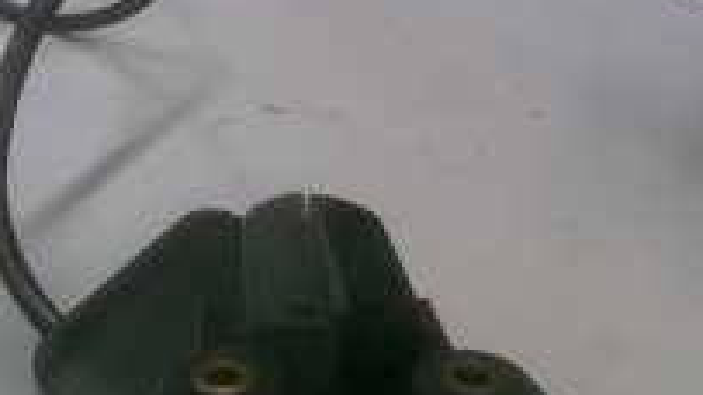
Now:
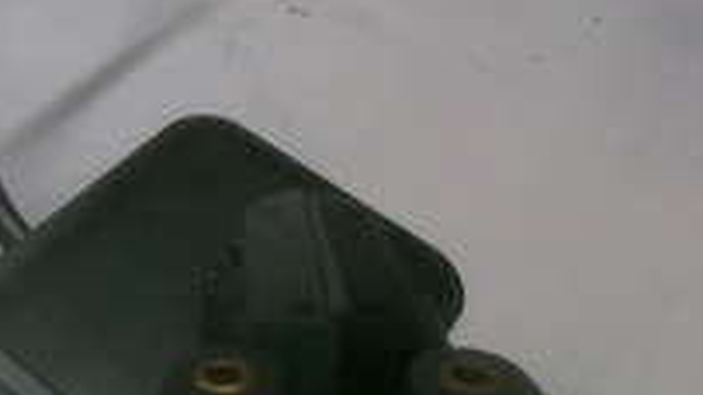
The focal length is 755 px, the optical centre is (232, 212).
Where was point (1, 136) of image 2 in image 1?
[21, 222]
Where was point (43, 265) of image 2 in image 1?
[90, 334]
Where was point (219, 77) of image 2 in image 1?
[207, 169]
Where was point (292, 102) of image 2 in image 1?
[272, 190]
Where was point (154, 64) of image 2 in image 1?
[148, 156]
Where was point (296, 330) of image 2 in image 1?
on the gripper
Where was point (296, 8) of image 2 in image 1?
[271, 106]
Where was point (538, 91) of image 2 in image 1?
[486, 179]
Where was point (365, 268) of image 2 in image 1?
on the gripper
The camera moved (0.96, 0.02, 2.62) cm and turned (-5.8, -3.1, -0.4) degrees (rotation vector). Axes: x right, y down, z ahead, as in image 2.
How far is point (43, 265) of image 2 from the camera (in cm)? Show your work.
Match in image 1: (90, 334)
Lens distortion: small
With the camera's turn undone = (90, 334) rotated by (5.8, 3.1, 0.4) degrees = (133, 255)
Parallax in x = 133 − 43 = 90 px
Pixels from centre = 133 − 232 = -99 px
Depth = (focal length × move right − pixels from centre × move ahead) ÷ parallax = (755 × 0.96 − (-99) × 2.62) ÷ 90 = (724.8 − (-259.38)) ÷ 90 = 984.18 ÷ 90 = 10.9 cm
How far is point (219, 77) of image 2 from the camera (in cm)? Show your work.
Match in image 1: (207, 169)
Lens distortion: small
With the camera's turn undone = (207, 169) rotated by (5.8, 3.1, 0.4) degrees = (248, 92)
Parallax in x = 248 − 219 = 29 px
Pixels from centre = 248 − 232 = 16 px
Depth = (focal length × move right − pixels from centre × move ahead) ÷ parallax = (755 × 0.96 − 16 × 2.62) ÷ 29 = (724.8 − 41.92) ÷ 29 = 682.88 ÷ 29 = 23.5 cm
